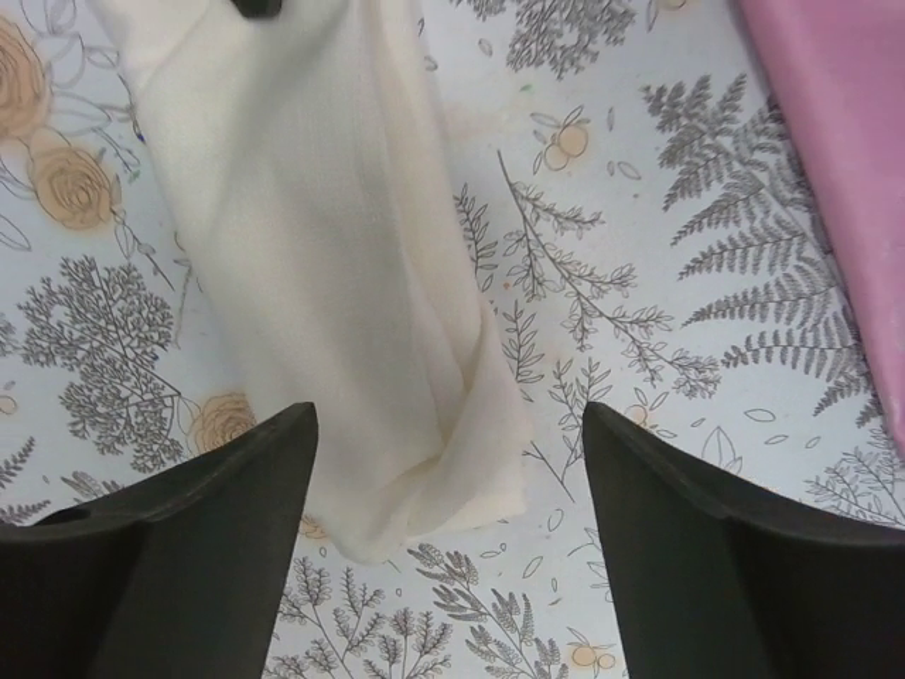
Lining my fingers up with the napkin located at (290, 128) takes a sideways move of forty-seven millimetres to the left.
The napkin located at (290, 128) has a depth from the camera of one hundred sixty-two millimetres.
